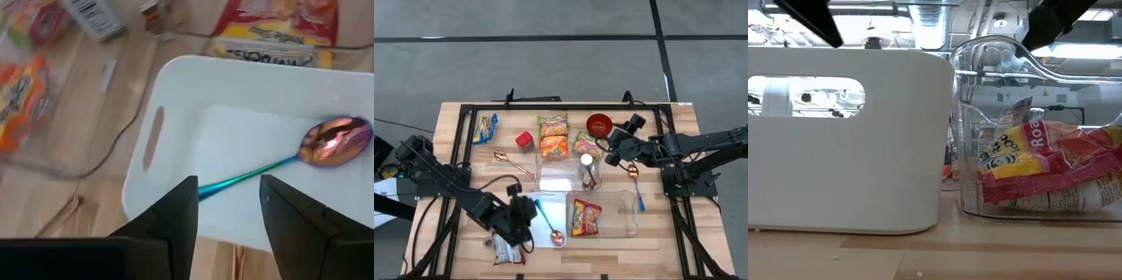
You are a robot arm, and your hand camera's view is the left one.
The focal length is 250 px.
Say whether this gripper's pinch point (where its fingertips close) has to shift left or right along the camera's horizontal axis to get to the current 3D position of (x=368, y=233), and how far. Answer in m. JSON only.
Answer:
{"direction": "right", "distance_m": 0.023}

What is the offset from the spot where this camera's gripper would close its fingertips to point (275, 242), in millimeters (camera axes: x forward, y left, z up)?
(-22, -11, -16)

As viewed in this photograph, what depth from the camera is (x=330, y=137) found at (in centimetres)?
21.5

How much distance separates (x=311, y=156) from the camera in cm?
22.3

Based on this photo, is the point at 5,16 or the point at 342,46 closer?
the point at 342,46

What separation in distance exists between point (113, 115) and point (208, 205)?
0.153 meters

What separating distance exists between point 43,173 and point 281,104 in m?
0.274

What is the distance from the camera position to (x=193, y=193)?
0.282ft

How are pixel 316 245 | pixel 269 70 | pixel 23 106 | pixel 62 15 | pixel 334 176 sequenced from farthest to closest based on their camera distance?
pixel 62 15 → pixel 23 106 → pixel 334 176 → pixel 269 70 → pixel 316 245

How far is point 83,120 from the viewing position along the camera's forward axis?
0.312 metres

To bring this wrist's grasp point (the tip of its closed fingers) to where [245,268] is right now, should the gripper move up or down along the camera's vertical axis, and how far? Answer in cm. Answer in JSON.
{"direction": "down", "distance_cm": 9.8}

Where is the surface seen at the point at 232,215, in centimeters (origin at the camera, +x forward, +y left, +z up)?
(23.9, -4.3, -7.2)

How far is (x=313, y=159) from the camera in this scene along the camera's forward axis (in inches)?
8.77

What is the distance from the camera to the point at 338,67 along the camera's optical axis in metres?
0.259

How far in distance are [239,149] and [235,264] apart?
11.0 cm

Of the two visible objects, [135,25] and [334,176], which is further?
[135,25]

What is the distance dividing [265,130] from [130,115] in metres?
0.154

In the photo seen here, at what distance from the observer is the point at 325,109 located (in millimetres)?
221

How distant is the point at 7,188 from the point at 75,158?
8.8 cm

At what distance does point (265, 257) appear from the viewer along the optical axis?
0.734ft

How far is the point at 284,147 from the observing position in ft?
0.803

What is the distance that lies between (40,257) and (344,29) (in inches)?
13.34

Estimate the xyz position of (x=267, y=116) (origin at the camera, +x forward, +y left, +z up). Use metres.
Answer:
(0.259, -0.084, 0.025)

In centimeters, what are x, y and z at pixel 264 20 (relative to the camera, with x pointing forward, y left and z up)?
(23.9, -7.5, 11.6)

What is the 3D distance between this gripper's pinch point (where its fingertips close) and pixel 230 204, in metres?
0.143

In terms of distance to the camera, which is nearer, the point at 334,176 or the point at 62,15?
the point at 334,176

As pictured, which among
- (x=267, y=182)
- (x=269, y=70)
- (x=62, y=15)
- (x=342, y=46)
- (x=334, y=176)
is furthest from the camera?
(x=62, y=15)
